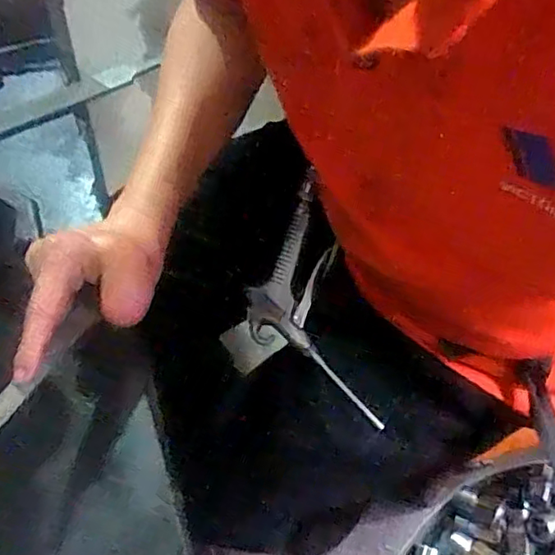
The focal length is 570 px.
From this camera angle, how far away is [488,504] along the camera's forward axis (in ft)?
1.510

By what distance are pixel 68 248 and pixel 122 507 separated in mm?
163

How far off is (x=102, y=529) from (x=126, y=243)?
179mm

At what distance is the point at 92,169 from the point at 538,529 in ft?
1.541

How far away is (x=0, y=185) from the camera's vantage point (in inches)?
18.82

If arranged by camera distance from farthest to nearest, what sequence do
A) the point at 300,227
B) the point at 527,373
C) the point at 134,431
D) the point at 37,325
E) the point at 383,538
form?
the point at 383,538, the point at 300,227, the point at 527,373, the point at 134,431, the point at 37,325

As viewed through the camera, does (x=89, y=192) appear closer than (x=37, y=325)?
No

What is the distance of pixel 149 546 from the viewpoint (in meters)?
0.339

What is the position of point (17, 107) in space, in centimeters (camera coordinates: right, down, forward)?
(-23.4, -15.2, 53.5)

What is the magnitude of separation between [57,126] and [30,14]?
0.200m

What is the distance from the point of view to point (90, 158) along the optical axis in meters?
0.493

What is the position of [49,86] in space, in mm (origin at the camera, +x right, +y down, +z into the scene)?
(-208, -174, 543)

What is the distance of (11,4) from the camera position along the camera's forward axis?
0.610 meters

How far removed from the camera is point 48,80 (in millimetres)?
547

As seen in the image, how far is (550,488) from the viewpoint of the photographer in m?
0.455

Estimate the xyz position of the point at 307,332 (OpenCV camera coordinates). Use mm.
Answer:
(27, 48, 500)

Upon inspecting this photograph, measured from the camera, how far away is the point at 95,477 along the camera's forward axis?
0.362 metres

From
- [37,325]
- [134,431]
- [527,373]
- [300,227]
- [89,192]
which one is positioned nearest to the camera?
[37,325]

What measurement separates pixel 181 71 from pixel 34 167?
0.152 metres

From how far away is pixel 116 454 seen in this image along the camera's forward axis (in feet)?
1.205

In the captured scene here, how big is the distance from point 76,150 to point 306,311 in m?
0.239

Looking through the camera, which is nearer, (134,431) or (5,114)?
(134,431)

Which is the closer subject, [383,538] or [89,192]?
[89,192]
